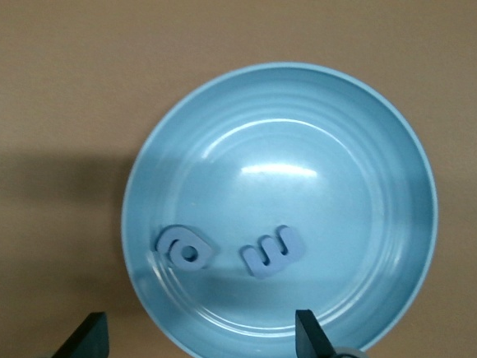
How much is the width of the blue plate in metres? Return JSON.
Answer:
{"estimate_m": 0.196}
